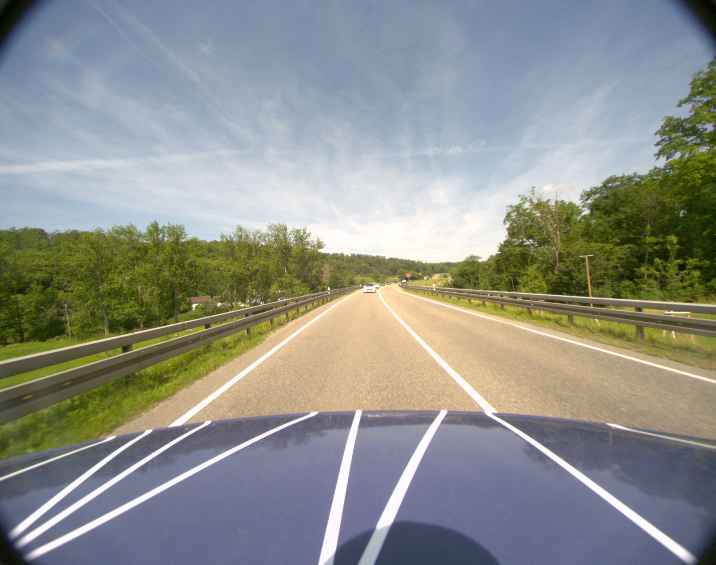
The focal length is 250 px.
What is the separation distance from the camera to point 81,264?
49.1 metres

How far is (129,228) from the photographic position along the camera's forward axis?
52773 millimetres

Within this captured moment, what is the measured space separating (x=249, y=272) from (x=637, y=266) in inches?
2535

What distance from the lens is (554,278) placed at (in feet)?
110

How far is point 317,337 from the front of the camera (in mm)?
7938

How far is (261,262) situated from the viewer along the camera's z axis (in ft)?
181

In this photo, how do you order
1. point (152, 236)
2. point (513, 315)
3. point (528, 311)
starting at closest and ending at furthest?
point (528, 311), point (513, 315), point (152, 236)

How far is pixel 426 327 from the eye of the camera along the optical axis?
8999mm

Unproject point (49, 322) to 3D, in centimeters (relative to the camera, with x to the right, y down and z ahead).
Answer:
(-7278, 860, 5896)

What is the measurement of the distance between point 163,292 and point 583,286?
7111cm

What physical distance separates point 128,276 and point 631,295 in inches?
3228

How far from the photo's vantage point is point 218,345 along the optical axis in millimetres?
5639

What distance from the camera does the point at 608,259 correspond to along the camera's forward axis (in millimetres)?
29730

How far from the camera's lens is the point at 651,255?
94.5ft

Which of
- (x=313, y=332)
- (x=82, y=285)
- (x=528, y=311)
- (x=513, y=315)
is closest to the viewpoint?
(x=313, y=332)

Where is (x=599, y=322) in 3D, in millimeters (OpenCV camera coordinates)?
(6196, 958, 6503)

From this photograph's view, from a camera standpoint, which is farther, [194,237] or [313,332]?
[194,237]

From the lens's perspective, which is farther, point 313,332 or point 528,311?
point 528,311

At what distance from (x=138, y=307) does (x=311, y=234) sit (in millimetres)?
40202

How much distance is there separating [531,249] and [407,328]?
44653 mm

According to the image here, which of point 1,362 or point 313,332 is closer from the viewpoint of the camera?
point 313,332

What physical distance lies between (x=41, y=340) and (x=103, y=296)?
1619cm

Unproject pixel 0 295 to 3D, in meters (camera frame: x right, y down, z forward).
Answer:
(-73.90, 2.13, 51.83)
